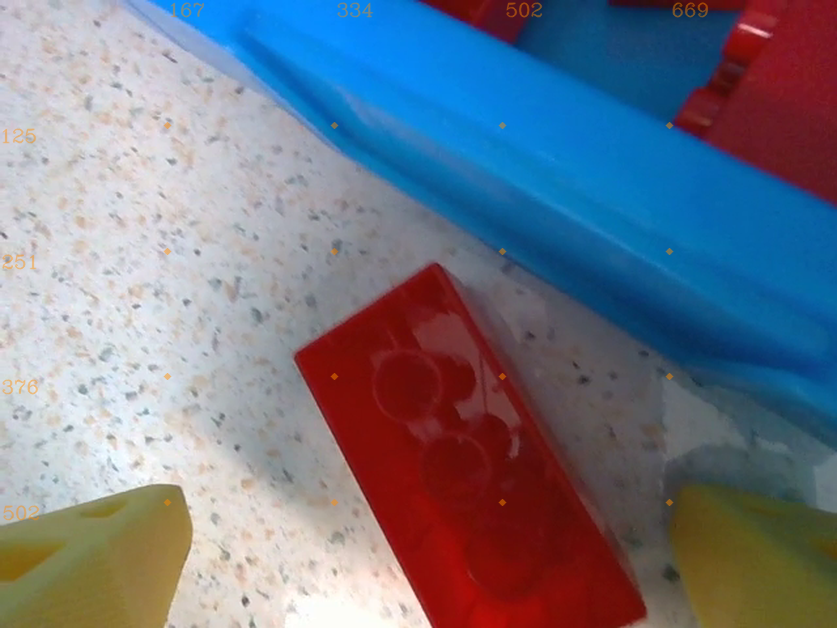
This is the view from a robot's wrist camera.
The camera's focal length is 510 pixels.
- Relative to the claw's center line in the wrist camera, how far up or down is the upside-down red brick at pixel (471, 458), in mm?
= up by 15
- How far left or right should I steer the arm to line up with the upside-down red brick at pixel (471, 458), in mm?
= right by 7
